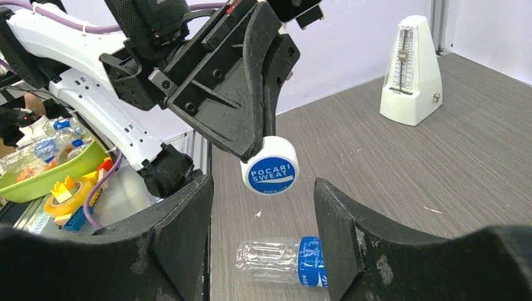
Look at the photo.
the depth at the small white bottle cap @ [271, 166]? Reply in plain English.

Depth: 0.138m.

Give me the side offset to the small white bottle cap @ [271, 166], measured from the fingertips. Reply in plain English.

It comes to 0.005m right.

